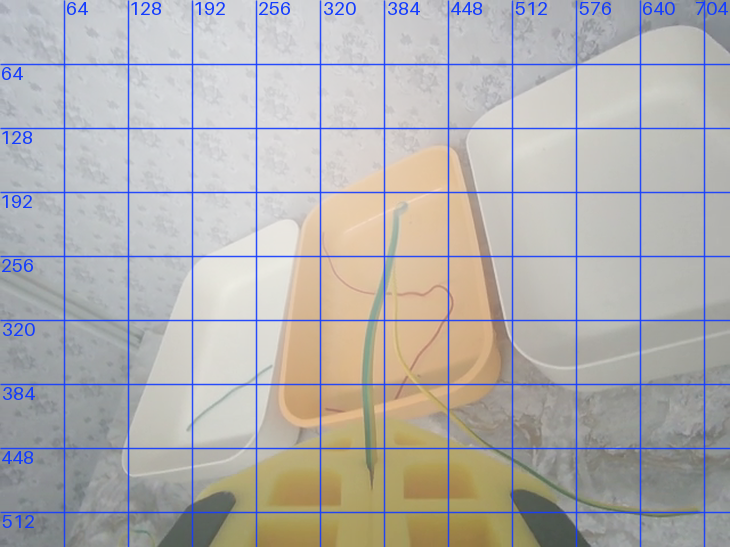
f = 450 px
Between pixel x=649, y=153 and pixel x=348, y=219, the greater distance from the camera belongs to pixel x=348, y=219.
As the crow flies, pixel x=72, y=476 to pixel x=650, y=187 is 38.2 in.
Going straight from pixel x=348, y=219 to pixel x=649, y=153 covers 15.5 in.
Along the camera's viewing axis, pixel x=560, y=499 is 14.0 in out.
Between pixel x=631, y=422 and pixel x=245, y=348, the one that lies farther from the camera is pixel x=245, y=348.
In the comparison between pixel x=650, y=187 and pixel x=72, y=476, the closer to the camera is pixel x=650, y=187.
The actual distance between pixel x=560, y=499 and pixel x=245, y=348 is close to 19.0 in.
